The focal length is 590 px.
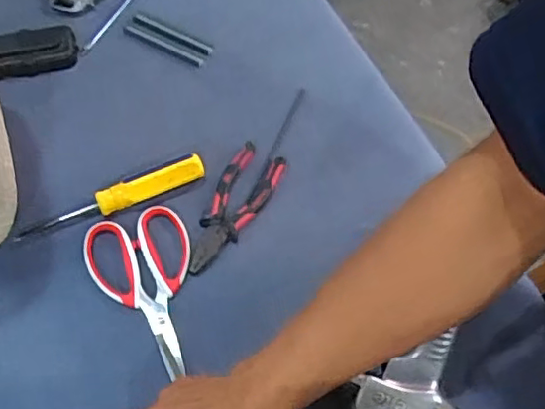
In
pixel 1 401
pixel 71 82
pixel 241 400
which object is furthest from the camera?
pixel 71 82

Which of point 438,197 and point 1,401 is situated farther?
point 1,401

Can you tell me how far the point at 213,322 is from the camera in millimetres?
556

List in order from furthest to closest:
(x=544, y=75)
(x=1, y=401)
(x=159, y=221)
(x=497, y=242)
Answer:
(x=159, y=221), (x=1, y=401), (x=497, y=242), (x=544, y=75)

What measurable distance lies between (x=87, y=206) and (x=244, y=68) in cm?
24.1

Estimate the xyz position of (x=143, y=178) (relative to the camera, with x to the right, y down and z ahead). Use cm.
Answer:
(-12.9, -2.6, 58.1)

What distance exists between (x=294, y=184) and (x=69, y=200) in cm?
23.2

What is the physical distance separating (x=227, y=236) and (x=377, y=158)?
0.628 ft

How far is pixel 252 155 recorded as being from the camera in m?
0.630

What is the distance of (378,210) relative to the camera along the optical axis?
2.084 ft

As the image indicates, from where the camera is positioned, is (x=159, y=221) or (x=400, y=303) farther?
(x=159, y=221)

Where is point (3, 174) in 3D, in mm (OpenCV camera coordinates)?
(-249, -29, 524)

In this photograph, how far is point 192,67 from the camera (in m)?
0.684

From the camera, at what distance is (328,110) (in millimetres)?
684

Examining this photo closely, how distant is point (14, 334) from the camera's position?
1.725 feet

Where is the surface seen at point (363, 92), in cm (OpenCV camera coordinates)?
(9.9, -12.5, 71.2)

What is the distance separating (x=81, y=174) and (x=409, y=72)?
3.861 ft

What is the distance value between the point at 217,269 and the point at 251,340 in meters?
0.075

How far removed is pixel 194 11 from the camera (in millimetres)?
710

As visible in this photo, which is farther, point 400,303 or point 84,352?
point 84,352

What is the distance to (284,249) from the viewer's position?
1.945ft

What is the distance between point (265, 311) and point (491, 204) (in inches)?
10.17

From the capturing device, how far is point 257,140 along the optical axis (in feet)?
2.094
